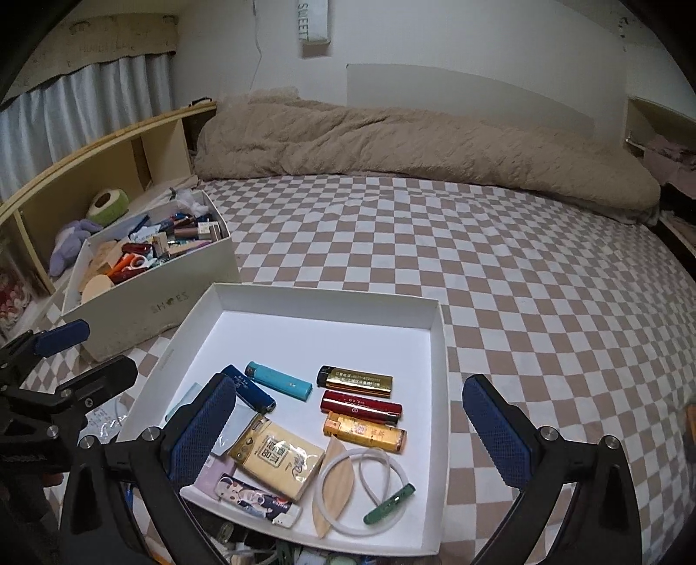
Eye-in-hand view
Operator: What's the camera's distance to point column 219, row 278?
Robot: 37.2 cm
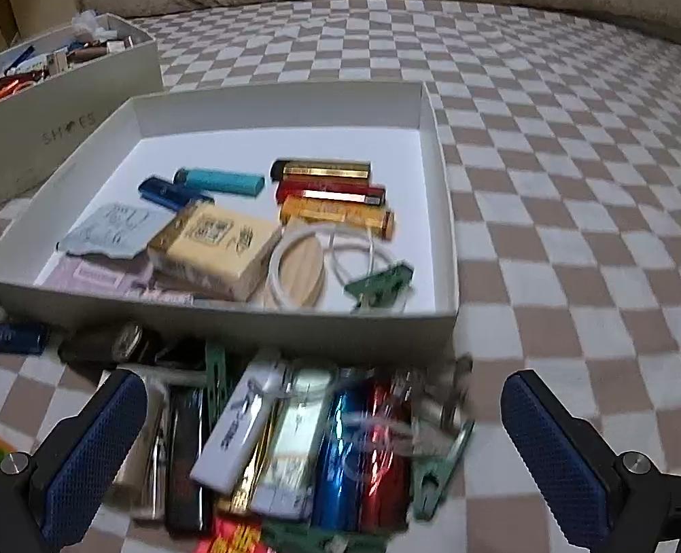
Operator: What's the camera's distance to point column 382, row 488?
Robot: 16.7 cm
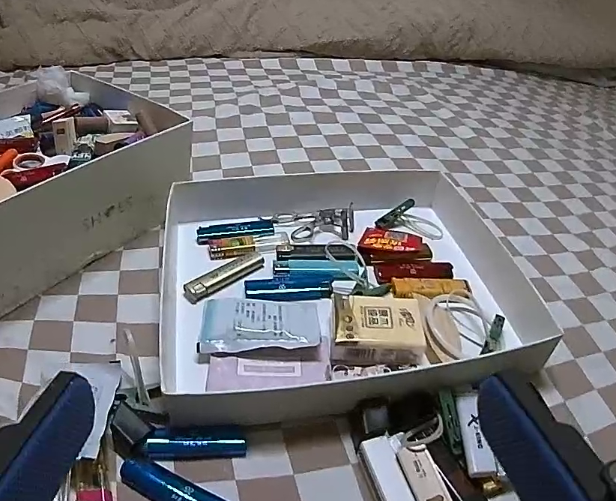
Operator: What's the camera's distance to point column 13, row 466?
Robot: 6.7 cm
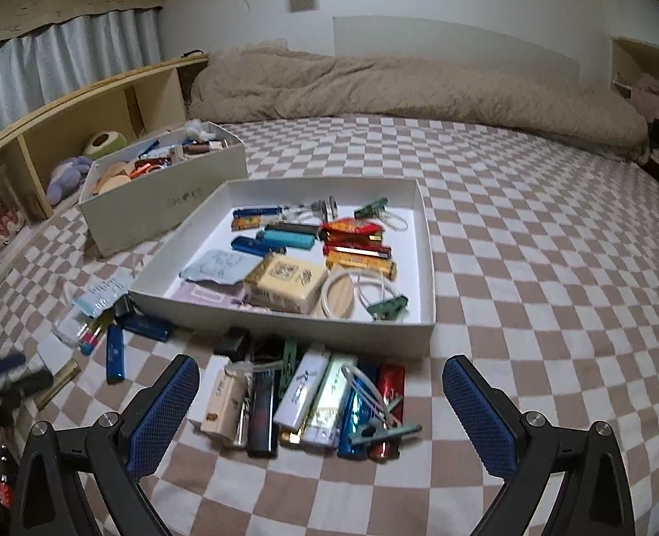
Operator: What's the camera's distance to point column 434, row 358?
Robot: 23.2 cm
